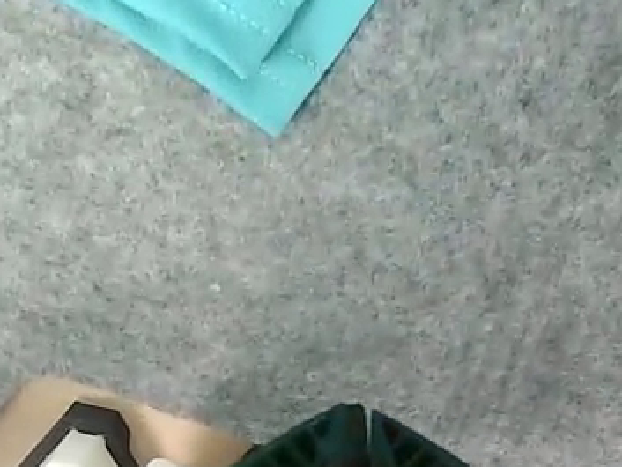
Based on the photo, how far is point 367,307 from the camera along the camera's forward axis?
0.674 feet

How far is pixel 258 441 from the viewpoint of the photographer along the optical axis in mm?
230

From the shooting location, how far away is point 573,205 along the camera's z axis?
18.4cm

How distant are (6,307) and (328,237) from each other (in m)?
0.092

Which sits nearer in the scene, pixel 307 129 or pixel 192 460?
pixel 307 129

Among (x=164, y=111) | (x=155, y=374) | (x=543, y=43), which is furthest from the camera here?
(x=155, y=374)

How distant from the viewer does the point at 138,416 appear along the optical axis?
235 millimetres

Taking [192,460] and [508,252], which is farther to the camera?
[192,460]

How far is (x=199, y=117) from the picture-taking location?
7.61 inches

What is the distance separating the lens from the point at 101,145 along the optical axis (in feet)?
0.661

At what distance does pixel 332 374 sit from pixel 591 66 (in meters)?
0.104

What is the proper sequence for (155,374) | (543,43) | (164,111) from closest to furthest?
(543,43) → (164,111) → (155,374)

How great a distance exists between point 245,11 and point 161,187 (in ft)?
0.160

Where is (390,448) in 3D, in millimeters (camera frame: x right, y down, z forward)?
(12, 33, 121)

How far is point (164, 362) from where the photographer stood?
224 millimetres

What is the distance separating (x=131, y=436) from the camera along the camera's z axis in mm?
240

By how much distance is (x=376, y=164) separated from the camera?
7.44 inches

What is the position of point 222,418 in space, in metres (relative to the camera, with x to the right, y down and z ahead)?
(-0.025, 0.053, 0.228)

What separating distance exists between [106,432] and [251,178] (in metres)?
0.095

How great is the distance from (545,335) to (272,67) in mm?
95

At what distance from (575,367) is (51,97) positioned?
0.145 m

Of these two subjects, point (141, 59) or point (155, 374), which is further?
point (155, 374)

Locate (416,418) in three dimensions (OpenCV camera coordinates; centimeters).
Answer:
(2.9, 5.2, 21.7)
